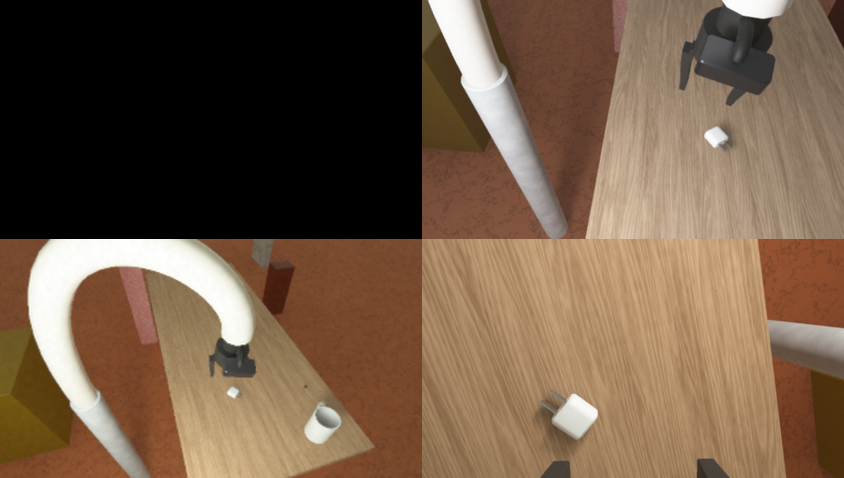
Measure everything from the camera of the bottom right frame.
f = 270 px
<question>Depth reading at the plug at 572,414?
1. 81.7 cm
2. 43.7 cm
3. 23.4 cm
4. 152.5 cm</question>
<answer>3</answer>
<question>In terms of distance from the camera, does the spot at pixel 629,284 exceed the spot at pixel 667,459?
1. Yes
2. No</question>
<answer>2</answer>
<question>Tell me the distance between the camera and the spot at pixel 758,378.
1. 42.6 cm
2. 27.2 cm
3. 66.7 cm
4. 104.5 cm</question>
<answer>2</answer>
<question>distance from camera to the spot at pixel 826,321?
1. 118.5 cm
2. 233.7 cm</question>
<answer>1</answer>
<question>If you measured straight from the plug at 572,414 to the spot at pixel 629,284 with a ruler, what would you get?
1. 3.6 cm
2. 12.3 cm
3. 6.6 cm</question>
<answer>2</answer>
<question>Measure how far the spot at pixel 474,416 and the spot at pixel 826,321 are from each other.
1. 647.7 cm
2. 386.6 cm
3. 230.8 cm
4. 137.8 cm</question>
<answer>4</answer>
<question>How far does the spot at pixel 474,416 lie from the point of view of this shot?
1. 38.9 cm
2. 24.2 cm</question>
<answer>2</answer>
